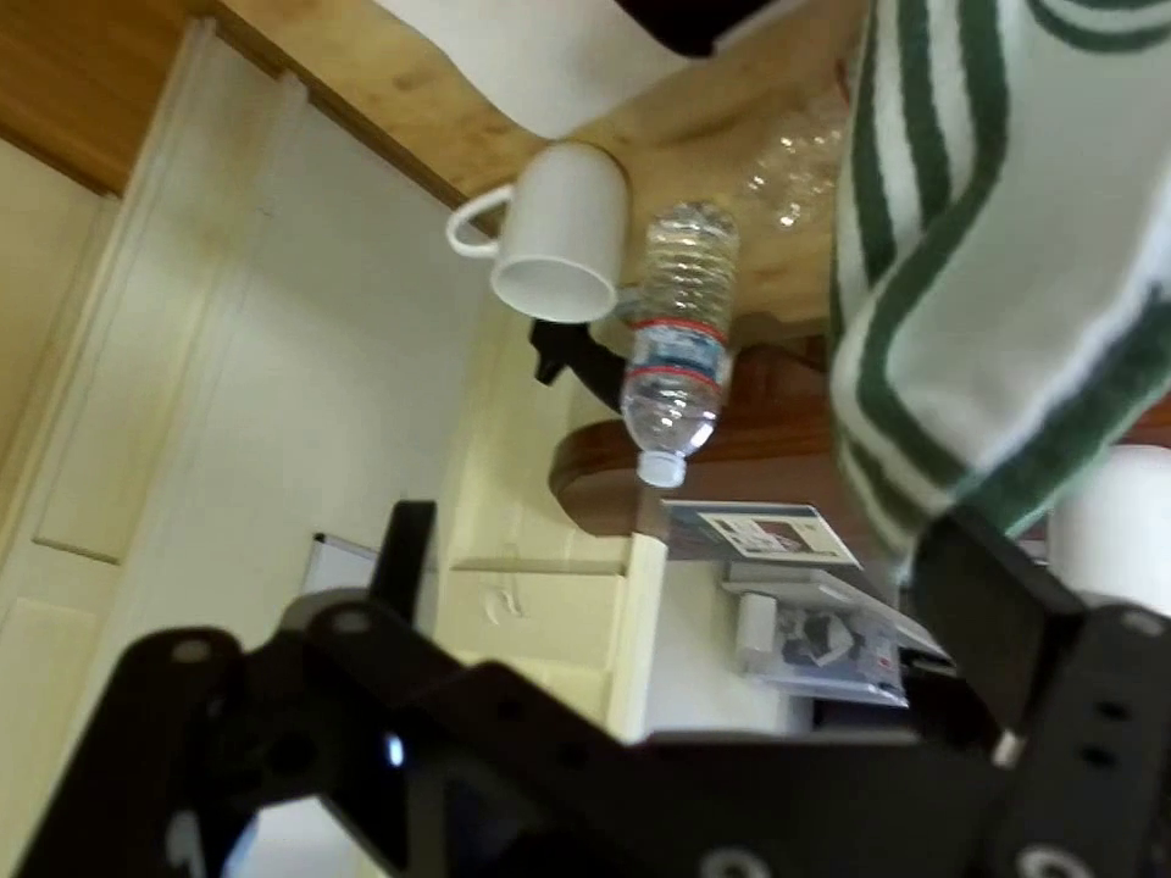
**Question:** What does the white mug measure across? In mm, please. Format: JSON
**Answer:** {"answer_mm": 110}

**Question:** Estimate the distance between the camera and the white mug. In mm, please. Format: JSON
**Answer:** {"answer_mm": 547}

